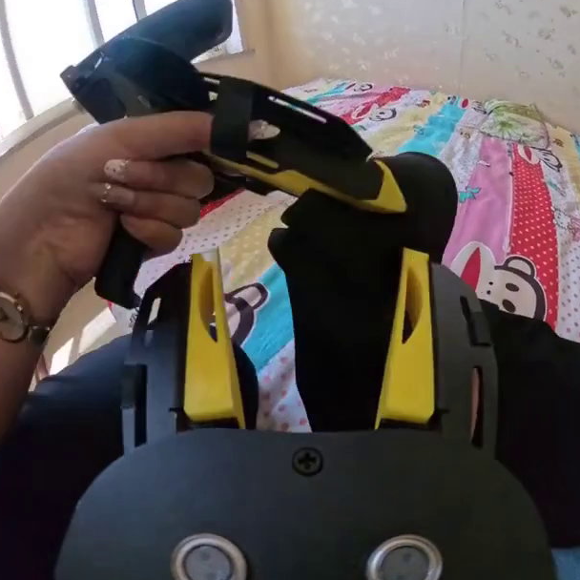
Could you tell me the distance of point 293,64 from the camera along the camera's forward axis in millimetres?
1403

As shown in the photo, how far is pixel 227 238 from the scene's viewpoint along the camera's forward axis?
465mm

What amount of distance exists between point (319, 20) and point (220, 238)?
1630 mm

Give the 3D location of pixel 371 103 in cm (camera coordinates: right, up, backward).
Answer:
(33.6, 76.5, -90.5)

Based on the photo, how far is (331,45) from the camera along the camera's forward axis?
3.790 feet

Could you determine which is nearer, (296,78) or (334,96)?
(334,96)

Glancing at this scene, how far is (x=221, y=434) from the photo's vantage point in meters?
0.054

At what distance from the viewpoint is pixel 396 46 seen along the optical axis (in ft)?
3.094

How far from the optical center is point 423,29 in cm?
79.0

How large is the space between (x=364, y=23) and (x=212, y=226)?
4.816 ft

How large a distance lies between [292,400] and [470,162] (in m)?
0.696

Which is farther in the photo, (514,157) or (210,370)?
(514,157)

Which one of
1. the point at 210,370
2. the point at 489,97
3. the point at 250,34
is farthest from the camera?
the point at 250,34

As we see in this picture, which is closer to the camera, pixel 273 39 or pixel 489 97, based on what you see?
pixel 489 97

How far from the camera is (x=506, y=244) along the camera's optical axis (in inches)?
14.22

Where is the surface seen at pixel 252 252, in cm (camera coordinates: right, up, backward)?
(-6.1, 6.0, -42.7)

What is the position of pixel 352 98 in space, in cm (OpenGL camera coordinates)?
(27.2, 83.8, -97.1)

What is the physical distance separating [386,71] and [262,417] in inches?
64.34

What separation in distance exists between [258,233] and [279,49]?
1.788 m

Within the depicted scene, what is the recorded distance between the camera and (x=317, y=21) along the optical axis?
107.9cm

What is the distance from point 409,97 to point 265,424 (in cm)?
133.6

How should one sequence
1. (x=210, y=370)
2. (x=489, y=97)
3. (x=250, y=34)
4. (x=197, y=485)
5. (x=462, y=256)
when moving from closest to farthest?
(x=197, y=485)
(x=210, y=370)
(x=462, y=256)
(x=489, y=97)
(x=250, y=34)

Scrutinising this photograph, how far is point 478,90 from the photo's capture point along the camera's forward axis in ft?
2.764
